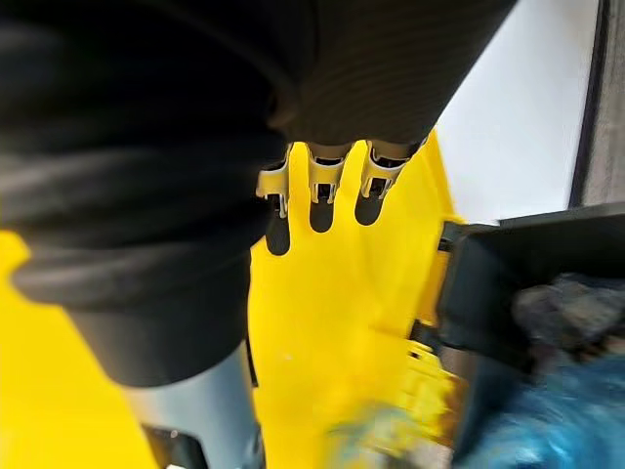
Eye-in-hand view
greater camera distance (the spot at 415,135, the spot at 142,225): the spot at 415,135
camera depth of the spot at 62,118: 37 mm
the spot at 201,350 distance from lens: 60 mm
